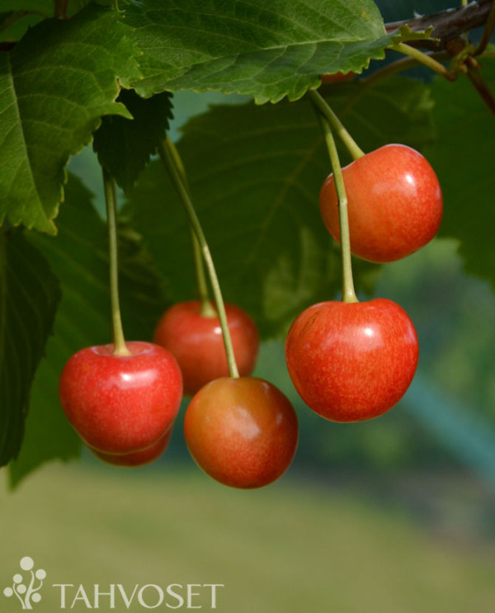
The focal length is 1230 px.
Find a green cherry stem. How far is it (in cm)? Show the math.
Pixel: (203, 244)
Edge pixels: (167, 137), (238, 378)
Size in pixels = √((238 − 167)² + (378 − 137)²) = 251 px
Real size ≈ 4.4 cm
Distance from the camera = focal length × real size / size in pixels = 1230 × 4.4 / 251 = 21.6 cm
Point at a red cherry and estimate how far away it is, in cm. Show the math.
Pixel: (351, 357)
Edge pixels: (289, 372), (416, 344)
Size in pixels = √((416 − 289)² + (372 − 344)²) = 130 px
Real size ≈ 2.0 cm
Distance from the camera = focal length × real size / size in pixels = 1230 × 2.0 / 130 = 18.9 cm
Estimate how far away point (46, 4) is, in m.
0.24
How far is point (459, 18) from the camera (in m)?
0.21
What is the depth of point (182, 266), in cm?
28.1
